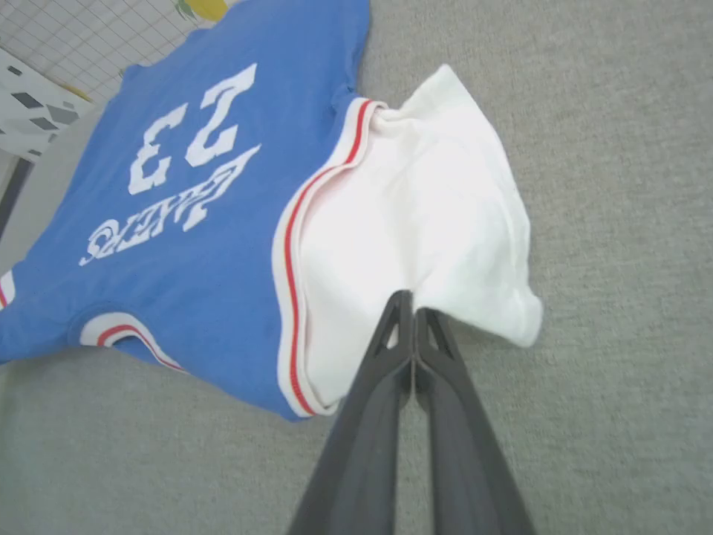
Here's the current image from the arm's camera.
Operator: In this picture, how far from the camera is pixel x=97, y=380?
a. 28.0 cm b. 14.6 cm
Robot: a. 28.0 cm
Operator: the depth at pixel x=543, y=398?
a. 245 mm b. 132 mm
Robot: b. 132 mm
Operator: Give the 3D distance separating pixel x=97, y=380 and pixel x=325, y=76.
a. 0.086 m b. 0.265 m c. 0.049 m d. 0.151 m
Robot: b. 0.265 m
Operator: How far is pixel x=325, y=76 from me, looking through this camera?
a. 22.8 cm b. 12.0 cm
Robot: a. 22.8 cm
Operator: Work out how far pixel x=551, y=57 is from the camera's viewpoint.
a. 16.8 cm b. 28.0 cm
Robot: a. 16.8 cm
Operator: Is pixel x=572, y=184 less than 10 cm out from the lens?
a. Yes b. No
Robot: b. No
